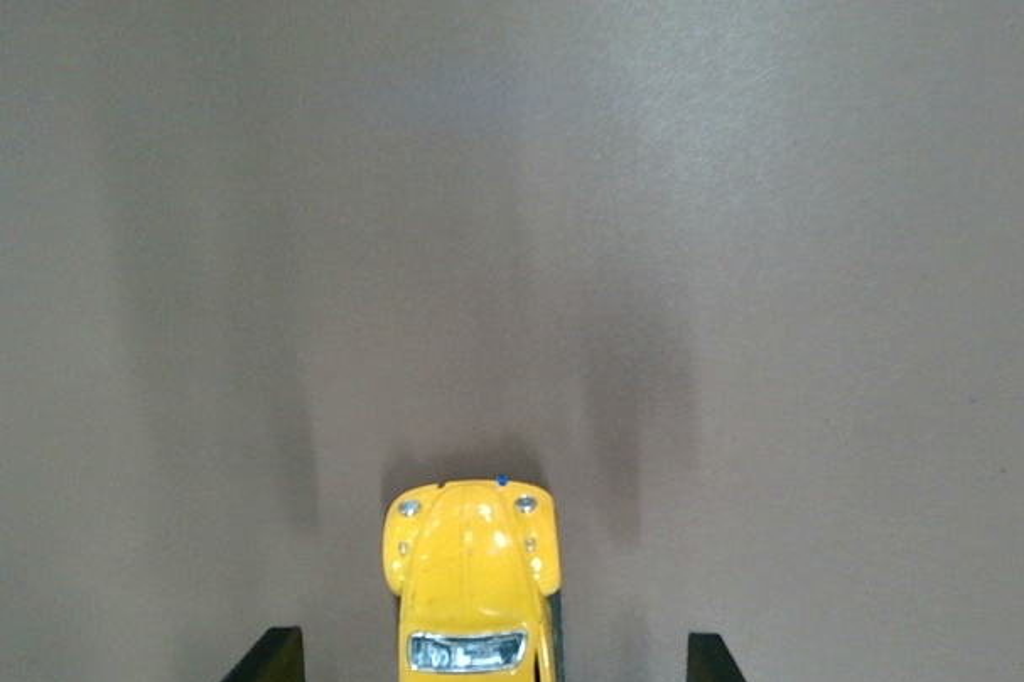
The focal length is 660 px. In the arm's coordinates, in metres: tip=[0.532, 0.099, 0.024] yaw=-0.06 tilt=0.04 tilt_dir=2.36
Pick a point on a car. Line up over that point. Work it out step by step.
Car: at (478, 650)
Where the gripper would land: (501, 644)
Offset right in the image ≈ -0.006 m
Offset up in the image ≈ -0.001 m
Image right, in the arm's axes = (cos(yaw), sin(yaw)) = (cos(-0.06), sin(-0.06)) = (0.998, -0.060)
Image up, in the arm's axes = (-sin(yaw), cos(yaw)) = (0.060, 0.998)
Move = offset right * image right + offset up * image up = -0.006 * (0.998, -0.060) + (-0.001) * (0.060, 0.998) = (-0.006, -0.001) m
Target = tip + move = (0.532, 0.099) + (-0.006, -0.001) = (0.526, 0.098) m
Distance to move = sqrt((-0.006)^2 + (-0.001)^2) = 0.006 m
Already lined up (within 0.02 m)? 0.006 < 0.02, so yes
